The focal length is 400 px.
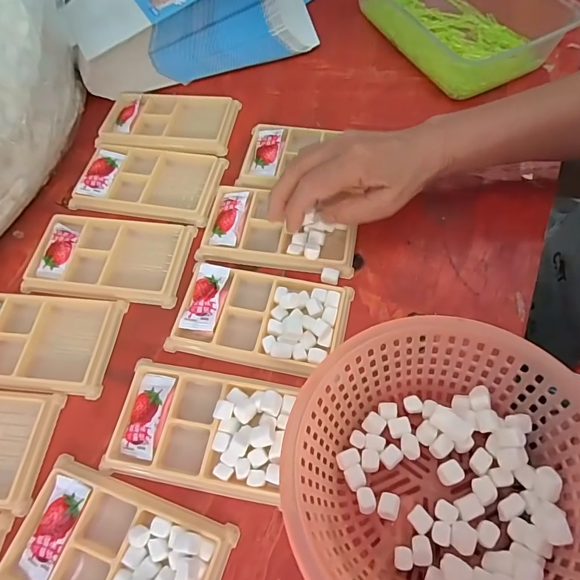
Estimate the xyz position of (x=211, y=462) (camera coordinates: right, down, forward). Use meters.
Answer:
(-0.053, 0.118, 0.278)

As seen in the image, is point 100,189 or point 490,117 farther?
point 100,189

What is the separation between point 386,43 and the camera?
0.456 m

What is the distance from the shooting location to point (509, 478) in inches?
9.32

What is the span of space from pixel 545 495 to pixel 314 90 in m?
0.417

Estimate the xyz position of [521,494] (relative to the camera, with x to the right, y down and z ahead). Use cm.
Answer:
(13.8, 12.2, 23.4)

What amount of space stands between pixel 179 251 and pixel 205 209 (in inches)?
2.01

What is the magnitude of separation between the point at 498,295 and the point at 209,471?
25.6cm

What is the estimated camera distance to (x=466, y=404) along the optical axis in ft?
0.860

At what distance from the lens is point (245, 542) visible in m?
0.263

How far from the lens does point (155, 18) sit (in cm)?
40.5

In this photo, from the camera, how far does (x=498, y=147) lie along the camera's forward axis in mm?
297

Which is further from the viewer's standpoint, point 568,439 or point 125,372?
point 125,372

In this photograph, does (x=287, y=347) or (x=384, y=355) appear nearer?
(x=384, y=355)

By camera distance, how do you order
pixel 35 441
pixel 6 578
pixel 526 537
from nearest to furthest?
1. pixel 526 537
2. pixel 6 578
3. pixel 35 441

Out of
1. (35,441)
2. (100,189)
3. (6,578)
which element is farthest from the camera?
(100,189)

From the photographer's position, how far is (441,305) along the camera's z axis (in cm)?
31.9

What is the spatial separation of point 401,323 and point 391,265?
97 millimetres

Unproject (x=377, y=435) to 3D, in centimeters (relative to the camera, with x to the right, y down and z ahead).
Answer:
(5.9, 9.7, 26.8)

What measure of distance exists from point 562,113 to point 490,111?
0.163 ft

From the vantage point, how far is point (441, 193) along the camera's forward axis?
36.8cm

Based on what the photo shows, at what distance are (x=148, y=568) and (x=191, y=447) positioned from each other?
74 mm

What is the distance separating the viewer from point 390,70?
44.1 cm
